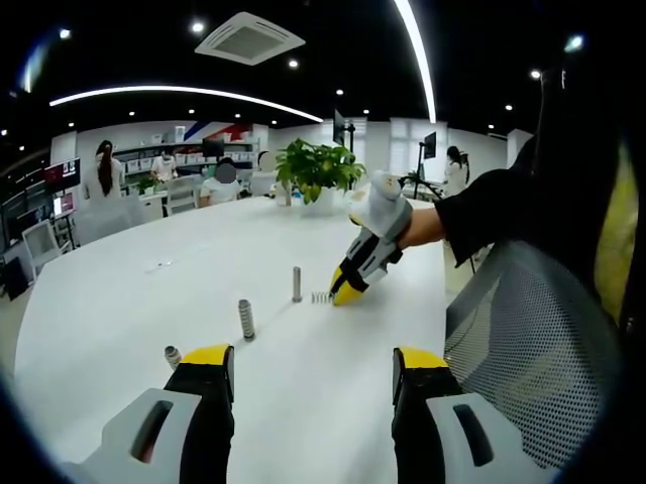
Q1. Tell me: the spot at (235, 149) or the spot at (253, 208), which is nearer the camera?
A1. The spot at (253, 208)

Q2. How far does the camera sit from the spot at (447, 110)?
A2. 3521 millimeters

Q3. What's the depth to the spot at (406, 221)?
A3. 261 millimeters

Q4. I'd like to know how much farther the spot at (438, 127) is than the spot at (177, 317) from where the camera is.
A4. 3927 millimeters

